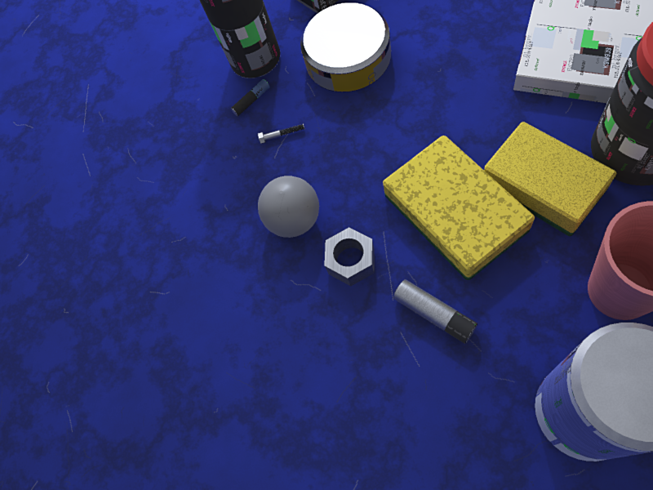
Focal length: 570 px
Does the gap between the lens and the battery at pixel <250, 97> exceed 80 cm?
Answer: No.
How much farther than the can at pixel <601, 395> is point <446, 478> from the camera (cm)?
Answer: About 10.8 cm.
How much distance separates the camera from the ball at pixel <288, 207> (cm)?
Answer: About 45.2 cm.
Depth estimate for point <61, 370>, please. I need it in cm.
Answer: About 48.3 cm.
